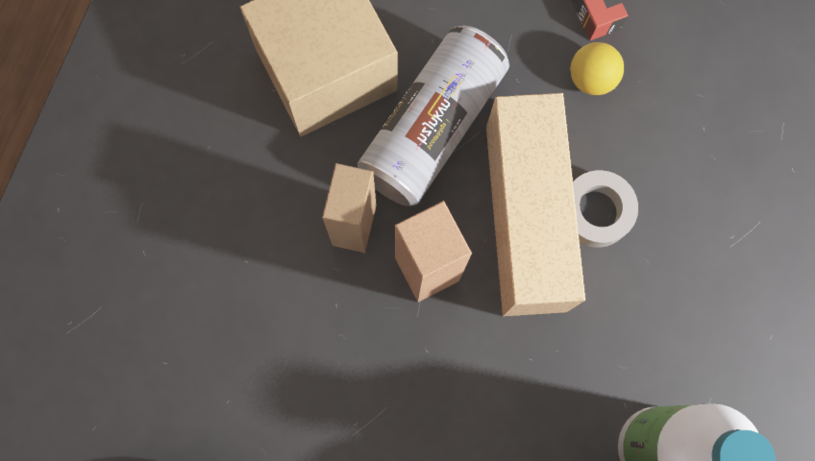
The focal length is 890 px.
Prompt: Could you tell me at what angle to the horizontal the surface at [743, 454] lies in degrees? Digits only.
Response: 0

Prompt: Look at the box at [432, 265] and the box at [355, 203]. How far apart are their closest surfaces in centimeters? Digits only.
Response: 2.3

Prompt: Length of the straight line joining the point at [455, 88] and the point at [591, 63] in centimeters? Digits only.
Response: 10.7

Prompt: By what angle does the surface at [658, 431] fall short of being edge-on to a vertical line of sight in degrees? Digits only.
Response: 0

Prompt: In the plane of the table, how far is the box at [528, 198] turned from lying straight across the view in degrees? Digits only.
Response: 86

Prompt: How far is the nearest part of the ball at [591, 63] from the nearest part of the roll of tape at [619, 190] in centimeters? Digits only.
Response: 6.0

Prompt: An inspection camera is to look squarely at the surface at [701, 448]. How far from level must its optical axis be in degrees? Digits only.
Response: 27

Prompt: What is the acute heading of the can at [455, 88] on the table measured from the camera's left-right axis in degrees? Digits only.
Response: 57

